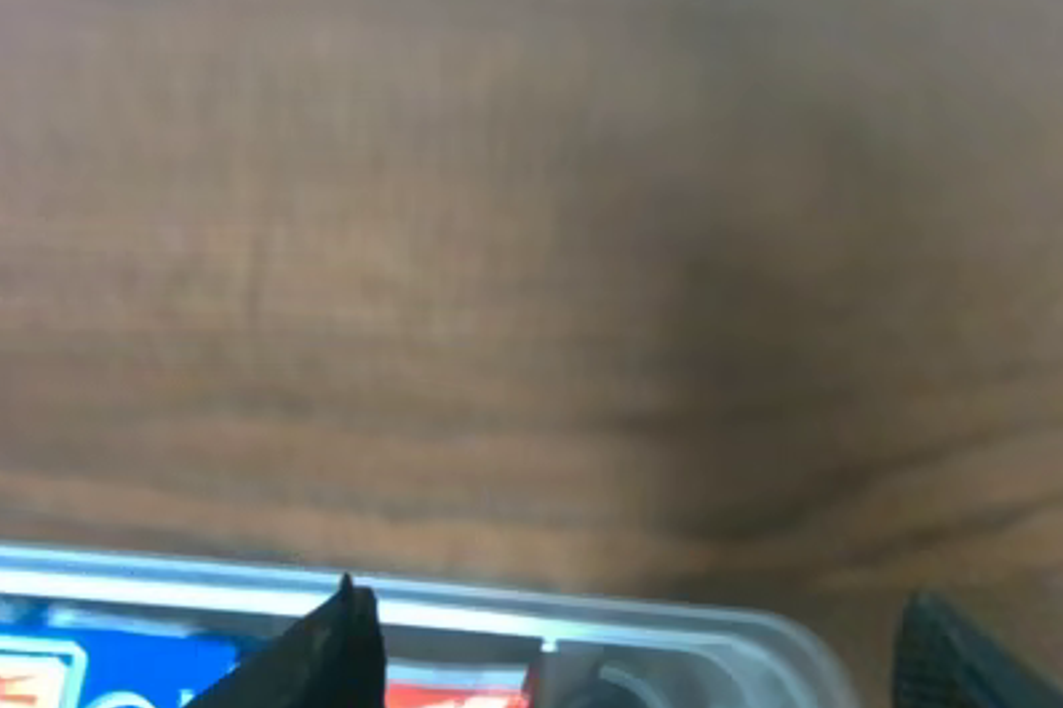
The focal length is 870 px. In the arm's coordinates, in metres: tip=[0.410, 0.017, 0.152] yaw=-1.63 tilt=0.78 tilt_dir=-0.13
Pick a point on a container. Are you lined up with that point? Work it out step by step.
Container: at (738, 679)
Spot straight below the gripper: (610, 661)
Offset right in the picture ≈ 0.024 m
Offset up in the picture ≈ -0.004 m
Picture right, in the arm's axes = (cos(yaw), sin(yaw)) = (cos(-1.63), sin(-1.63)) = (-0.059, -0.998)
Picture up, in the arm's axes = (-sin(yaw), cos(yaw)) = (0.998, -0.059)
Move = offset right × picture right + offset up × picture up = 0.024 × (-0.059, -0.998) + (-0.004) × (0.998, -0.059) = (-0.005, -0.024) m
Goal = tip + move = (0.410, 0.017) + (-0.005, -0.024) = (0.405, -0.007) m
Length of the move = √((-0.005)² + (-0.024)²) = 0.025 m
Lined up (within 0.02 m)? 0.025 ≥ 0.02, so no
